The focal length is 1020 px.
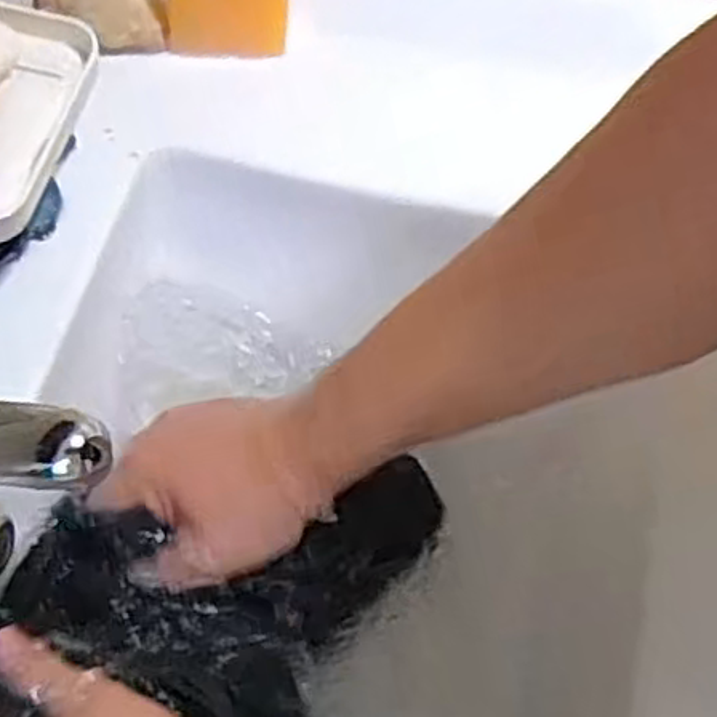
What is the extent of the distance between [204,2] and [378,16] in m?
0.099

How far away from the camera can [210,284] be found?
1.914ft

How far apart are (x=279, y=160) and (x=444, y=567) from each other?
25.9cm

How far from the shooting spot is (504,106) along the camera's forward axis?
2.104 feet

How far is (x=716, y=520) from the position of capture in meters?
0.502

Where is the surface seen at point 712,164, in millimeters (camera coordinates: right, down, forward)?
(112, -61, 364)

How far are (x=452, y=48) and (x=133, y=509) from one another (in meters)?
0.328

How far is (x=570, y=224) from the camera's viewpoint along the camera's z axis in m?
0.394

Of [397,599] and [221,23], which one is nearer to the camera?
[397,599]

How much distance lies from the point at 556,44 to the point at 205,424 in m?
0.308

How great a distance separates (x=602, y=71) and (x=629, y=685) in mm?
350

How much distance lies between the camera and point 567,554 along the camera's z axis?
531 millimetres

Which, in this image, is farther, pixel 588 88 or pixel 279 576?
pixel 588 88

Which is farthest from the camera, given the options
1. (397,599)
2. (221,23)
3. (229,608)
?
(221,23)

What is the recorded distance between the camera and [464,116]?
25.21 inches

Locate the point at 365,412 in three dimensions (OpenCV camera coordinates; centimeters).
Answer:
(0.2, 2.4, 44.5)

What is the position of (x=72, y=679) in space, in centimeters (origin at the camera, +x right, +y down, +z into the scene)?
(-12.1, 13.7, 41.1)

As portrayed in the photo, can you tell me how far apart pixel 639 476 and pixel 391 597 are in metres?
0.136

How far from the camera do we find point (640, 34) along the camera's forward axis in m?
0.634

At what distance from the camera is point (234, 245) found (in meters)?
0.580

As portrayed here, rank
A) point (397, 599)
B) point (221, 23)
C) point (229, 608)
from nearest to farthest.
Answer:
point (229, 608) → point (397, 599) → point (221, 23)

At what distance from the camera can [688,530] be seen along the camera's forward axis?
50.8 cm

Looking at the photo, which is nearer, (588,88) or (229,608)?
(229,608)
